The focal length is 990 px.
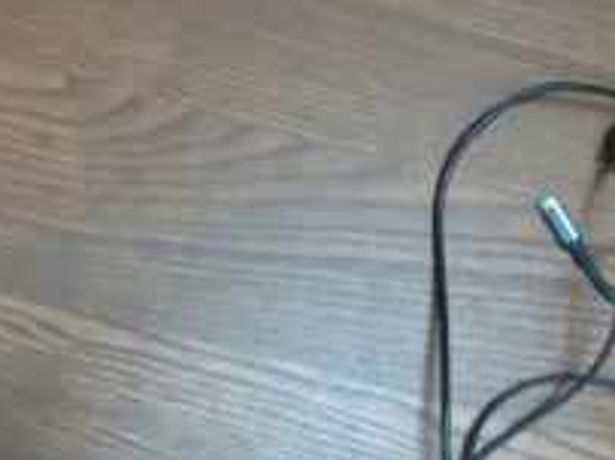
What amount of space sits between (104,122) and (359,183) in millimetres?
140

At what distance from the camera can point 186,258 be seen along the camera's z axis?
0.513 m

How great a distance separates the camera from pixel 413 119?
1.815 ft

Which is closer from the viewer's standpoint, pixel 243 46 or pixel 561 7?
pixel 243 46

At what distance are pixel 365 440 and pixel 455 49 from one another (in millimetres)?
227

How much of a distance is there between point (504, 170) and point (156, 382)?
0.737 feet

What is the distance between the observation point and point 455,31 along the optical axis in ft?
1.874

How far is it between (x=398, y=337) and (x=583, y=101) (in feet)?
0.587

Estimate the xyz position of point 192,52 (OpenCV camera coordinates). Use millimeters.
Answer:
(-63, -96, 541)

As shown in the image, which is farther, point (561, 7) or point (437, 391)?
point (561, 7)

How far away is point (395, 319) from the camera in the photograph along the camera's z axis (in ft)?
1.718

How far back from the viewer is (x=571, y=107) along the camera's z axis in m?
0.571

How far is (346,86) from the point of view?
1.810 feet

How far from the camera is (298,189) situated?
533 mm

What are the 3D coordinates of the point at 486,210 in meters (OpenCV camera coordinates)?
(0.098, -0.010, 0.547)

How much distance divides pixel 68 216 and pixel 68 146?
3.8 centimetres

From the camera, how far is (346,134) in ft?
1.787

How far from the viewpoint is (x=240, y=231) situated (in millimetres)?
522

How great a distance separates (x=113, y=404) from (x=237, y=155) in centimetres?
14.7

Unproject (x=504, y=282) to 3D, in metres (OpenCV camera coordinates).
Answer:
(0.107, 0.029, 0.539)
